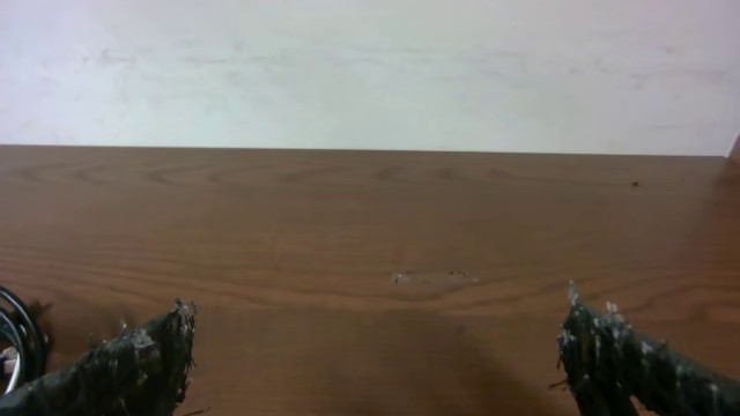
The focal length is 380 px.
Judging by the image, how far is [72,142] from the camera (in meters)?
0.634

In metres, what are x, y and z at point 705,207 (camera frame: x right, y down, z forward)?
(0.431, 0.001, 0.471)

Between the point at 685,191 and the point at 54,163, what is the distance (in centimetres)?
91.8

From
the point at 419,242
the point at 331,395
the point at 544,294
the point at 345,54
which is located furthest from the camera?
the point at 345,54

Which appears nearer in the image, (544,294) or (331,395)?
(331,395)

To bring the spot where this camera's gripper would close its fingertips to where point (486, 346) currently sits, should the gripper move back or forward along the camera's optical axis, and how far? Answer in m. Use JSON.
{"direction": "forward", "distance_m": 0.196}

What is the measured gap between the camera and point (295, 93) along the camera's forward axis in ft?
1.893

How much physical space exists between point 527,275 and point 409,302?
0.122 m

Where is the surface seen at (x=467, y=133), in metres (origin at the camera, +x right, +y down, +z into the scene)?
(0.161, -0.116, 0.599)

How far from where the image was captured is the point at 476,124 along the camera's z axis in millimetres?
591

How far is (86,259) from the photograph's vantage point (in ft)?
1.241

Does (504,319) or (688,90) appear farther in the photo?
(688,90)

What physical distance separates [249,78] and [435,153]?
313 mm

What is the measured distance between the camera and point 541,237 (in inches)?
16.28

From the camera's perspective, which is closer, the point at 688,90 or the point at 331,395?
the point at 331,395

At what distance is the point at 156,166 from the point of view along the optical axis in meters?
0.563

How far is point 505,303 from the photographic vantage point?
329 mm

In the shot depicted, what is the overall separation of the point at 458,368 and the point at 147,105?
59.7 cm

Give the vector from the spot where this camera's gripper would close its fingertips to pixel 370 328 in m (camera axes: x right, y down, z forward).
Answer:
(0.003, 0.065, 0.211)

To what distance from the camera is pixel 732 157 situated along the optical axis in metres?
0.596

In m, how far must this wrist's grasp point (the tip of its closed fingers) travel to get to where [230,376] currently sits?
0.217

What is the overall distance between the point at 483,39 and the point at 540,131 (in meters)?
0.172

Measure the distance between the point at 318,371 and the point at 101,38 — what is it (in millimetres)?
582

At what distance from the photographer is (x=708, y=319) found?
31.3 cm

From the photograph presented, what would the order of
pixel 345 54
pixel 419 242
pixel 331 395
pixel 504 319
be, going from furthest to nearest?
pixel 345 54, pixel 419 242, pixel 504 319, pixel 331 395

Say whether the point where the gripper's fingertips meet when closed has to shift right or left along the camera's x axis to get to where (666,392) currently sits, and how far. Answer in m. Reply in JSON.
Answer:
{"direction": "right", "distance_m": 0.050}

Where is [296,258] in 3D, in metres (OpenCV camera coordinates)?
(-0.071, 0.053, 0.383)
